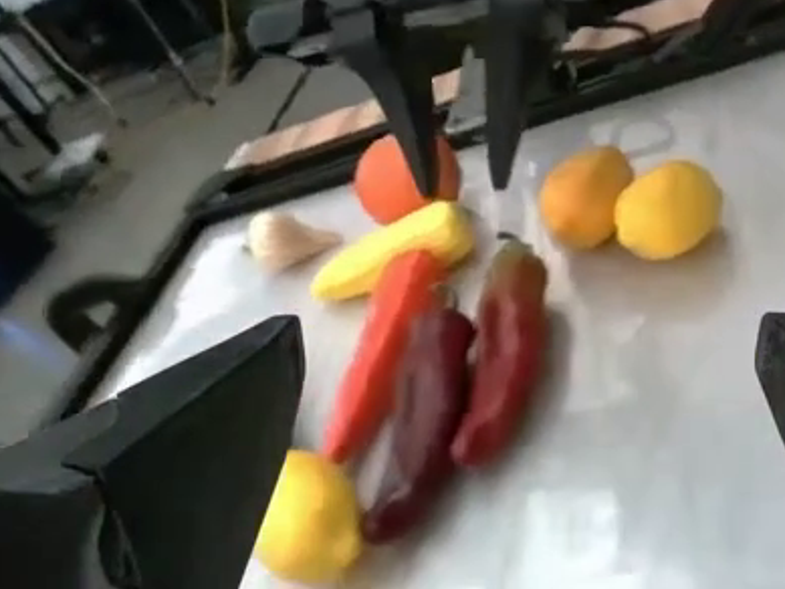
A hand sweeping in sideways from the right side of the frame would come level with which one first, the yellow lemon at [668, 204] or the orange round fruit at [390, 196]?
The yellow lemon.

If the red pepper at [511, 311] were turned to face toward the yellow lemon, which way would it face in the image, left or right?
Right.

If a detector's box for the orange round fruit at [390, 196] landed squarely on the red pepper at [511, 311], is the box displaced to the left or right of where it belongs?
Right.

